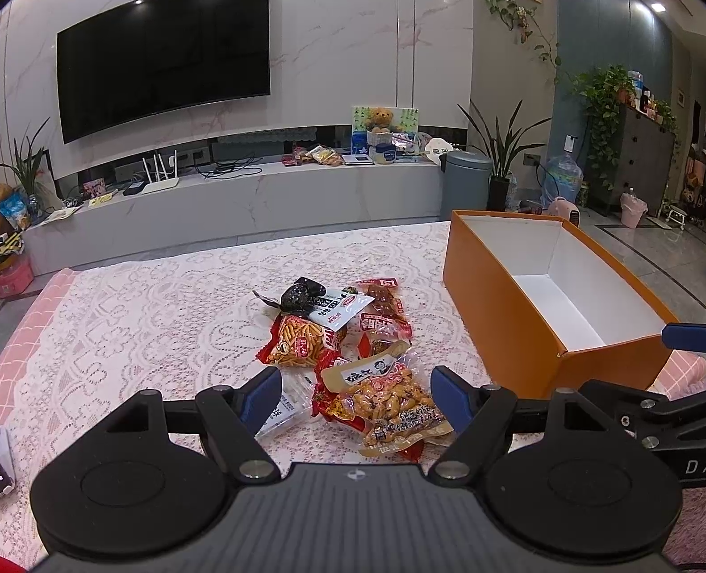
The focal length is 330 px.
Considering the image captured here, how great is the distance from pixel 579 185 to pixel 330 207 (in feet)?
5.62

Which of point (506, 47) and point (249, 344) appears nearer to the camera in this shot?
point (249, 344)

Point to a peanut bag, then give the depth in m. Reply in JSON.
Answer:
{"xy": [386, 401], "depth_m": 0.262}

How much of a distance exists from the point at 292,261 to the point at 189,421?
48.1cm

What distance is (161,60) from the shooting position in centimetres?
111.3

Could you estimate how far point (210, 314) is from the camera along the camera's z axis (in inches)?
17.23

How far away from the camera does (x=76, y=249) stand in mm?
1320

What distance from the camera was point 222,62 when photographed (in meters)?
1.22

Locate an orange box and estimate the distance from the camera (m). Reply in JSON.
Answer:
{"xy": [502, 317], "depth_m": 0.317}

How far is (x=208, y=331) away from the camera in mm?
407

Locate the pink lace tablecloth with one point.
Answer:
(144,317)

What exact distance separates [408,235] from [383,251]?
0.08m

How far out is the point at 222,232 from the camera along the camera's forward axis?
1548 mm

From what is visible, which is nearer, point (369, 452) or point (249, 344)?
point (369, 452)

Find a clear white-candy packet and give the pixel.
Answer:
[283, 410]

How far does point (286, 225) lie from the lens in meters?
1.62

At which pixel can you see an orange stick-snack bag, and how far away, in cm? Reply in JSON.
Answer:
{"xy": [301, 343], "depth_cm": 34.3}

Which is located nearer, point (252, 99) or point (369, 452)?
point (369, 452)

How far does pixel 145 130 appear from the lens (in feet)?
4.46

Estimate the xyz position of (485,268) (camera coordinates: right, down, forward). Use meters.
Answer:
(0.148, -0.021, 0.353)

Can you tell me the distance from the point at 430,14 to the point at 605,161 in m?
1.64

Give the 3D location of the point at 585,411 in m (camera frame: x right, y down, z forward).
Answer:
(0.065, 0.035, 0.072)
